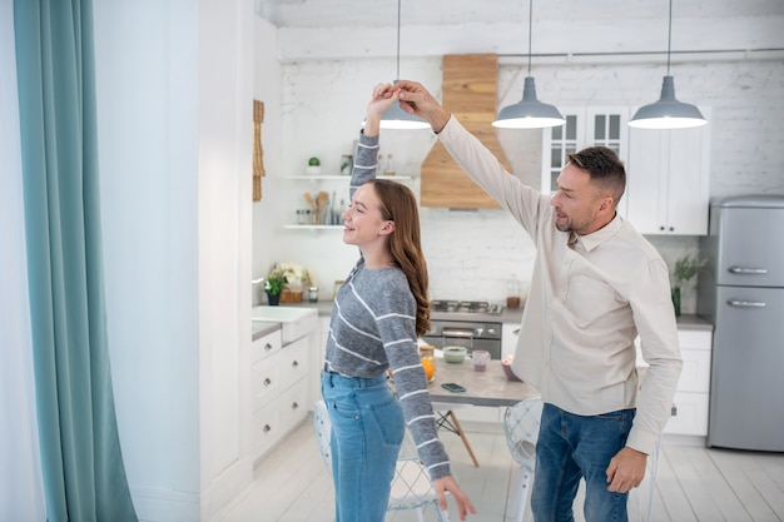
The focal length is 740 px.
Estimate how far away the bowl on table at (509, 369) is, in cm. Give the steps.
Endpoints: (506, 356), (516, 381)
True size ~ 13.6 cm
Size in the image = sqrt((516 - 506)**2 + (381 - 356)**2) = 27 px
Distance from the camera = focal length * true size / size in the image = 740 * 13.6 / 27 = 372.7 cm
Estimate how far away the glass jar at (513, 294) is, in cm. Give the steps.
Endpoints: (514, 275), (514, 309)
True size ~ 28.0 cm
Size in the image = 309 - 275 = 34 px
Distance from the camera = focal length * true size / size in the image = 740 * 28.0 / 34 = 609.4 cm
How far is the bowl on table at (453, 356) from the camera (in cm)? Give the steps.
Endpoints: (442, 354), (467, 354)
True size ~ 12.9 cm
Size in the image = 467 - 442 = 25 px
Distance from the camera = focal length * true size / size in the image = 740 * 12.9 / 25 = 381.8 cm
